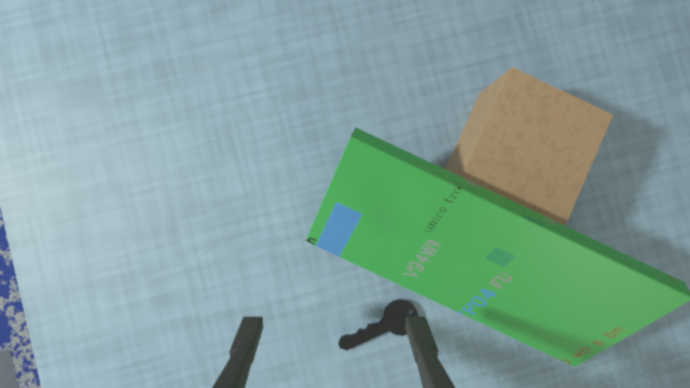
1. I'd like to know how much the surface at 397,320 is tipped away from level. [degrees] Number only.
0
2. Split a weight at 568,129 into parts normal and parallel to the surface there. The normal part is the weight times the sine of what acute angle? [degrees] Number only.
90
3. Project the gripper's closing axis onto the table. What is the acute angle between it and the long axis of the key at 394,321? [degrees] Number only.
15
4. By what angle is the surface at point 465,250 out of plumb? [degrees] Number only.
48
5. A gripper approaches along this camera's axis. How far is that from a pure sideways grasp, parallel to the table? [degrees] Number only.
87
